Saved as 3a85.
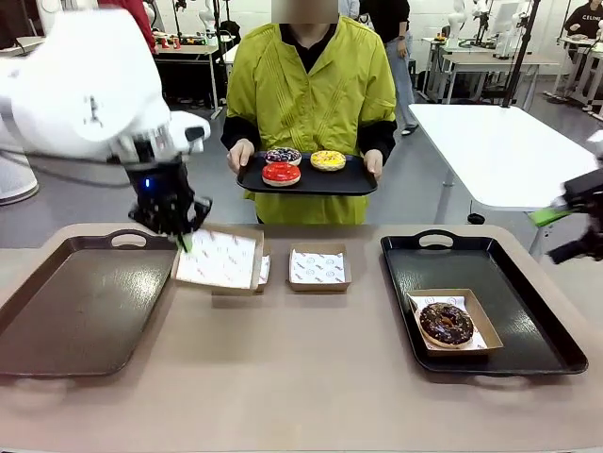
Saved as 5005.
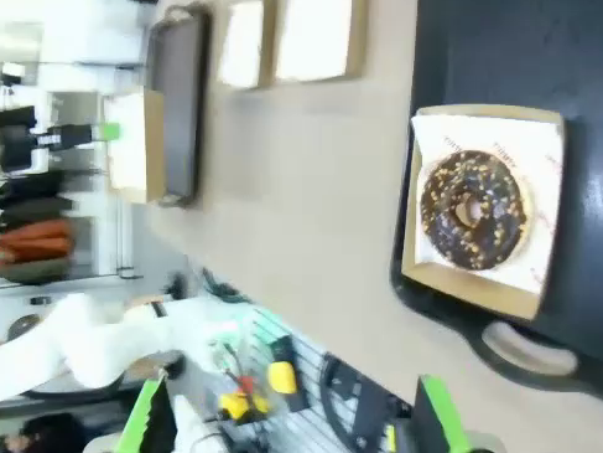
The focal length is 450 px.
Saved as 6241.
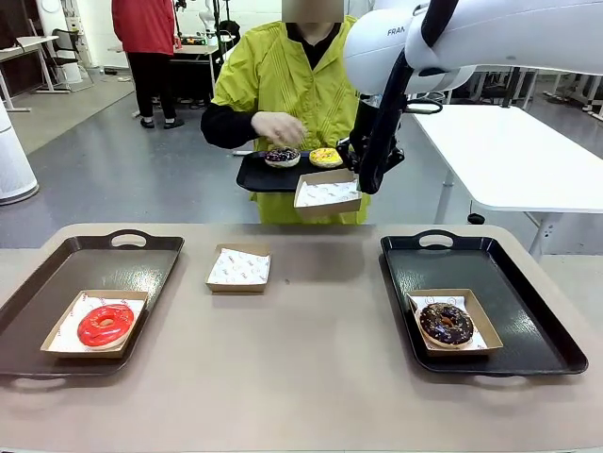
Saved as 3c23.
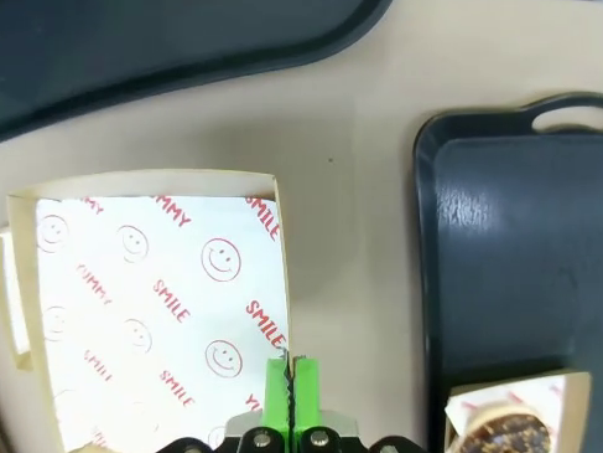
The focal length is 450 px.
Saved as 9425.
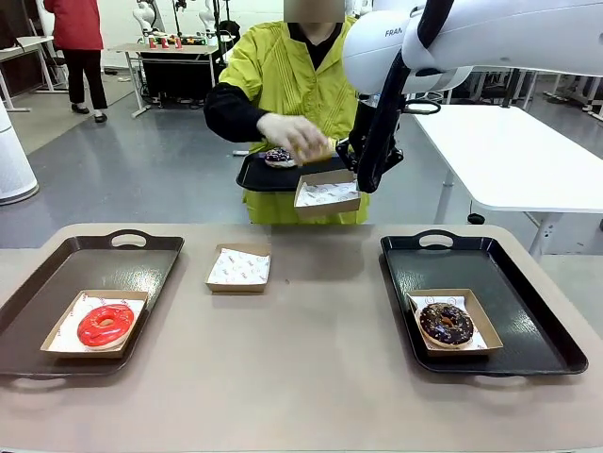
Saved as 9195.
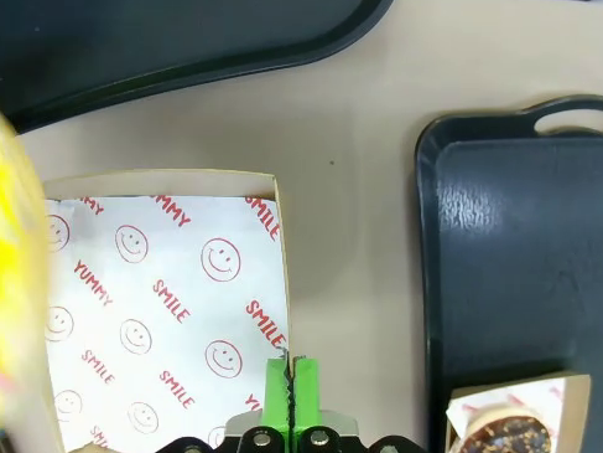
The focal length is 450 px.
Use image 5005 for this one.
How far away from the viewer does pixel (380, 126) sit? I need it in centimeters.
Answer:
It's roughly 45 cm from the lens.
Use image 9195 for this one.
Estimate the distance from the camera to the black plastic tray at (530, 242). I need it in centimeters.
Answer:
Roughly 33 cm from the viewpoint.
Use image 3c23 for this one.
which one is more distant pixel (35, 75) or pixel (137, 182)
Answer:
Pixel (35, 75) is further.
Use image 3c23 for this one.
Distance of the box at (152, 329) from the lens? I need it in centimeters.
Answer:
That's 20 cm.
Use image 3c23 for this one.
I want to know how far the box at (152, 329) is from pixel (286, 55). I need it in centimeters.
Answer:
Straight line: 24 cm.
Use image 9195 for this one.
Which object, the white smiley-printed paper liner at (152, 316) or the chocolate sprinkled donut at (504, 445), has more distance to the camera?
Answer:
That would be the chocolate sprinkled donut.
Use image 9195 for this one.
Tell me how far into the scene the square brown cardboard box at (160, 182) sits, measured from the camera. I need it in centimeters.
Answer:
18 cm.
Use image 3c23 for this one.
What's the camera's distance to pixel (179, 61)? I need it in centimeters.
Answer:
35 cm from the camera.
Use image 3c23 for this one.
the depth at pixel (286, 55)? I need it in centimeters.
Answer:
Roughly 34 cm.
